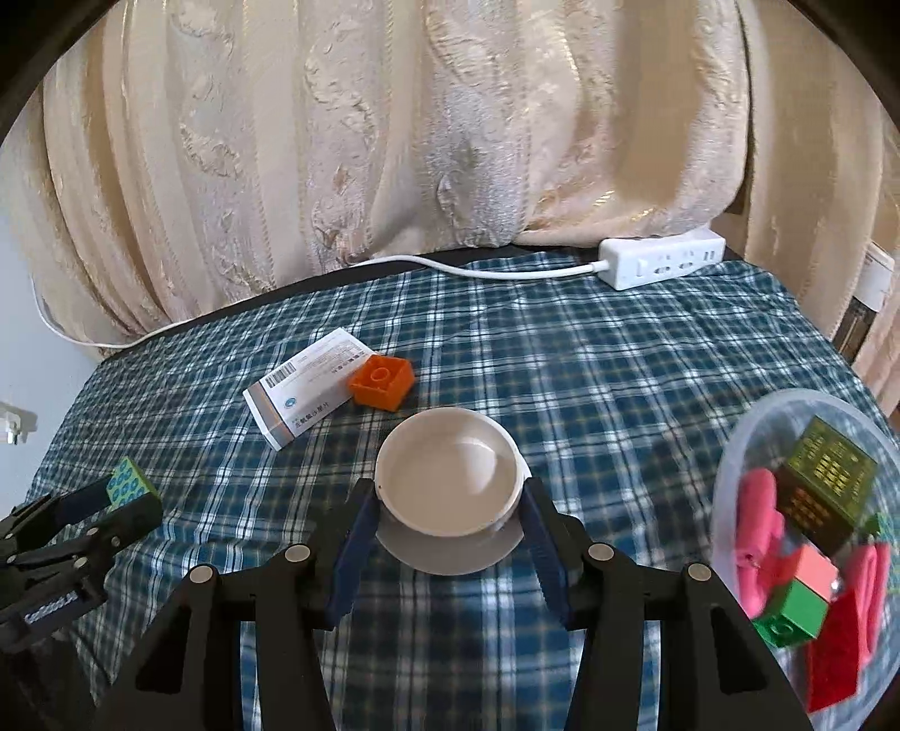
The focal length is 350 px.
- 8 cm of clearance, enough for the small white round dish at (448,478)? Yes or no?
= yes
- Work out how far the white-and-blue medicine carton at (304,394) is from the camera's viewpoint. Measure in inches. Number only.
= 9.0
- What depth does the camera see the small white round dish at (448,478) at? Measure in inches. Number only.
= 4.6
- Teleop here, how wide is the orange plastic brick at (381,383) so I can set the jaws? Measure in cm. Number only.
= 4.1
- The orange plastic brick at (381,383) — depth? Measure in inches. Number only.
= 8.8
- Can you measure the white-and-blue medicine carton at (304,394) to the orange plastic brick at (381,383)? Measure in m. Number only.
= 0.058
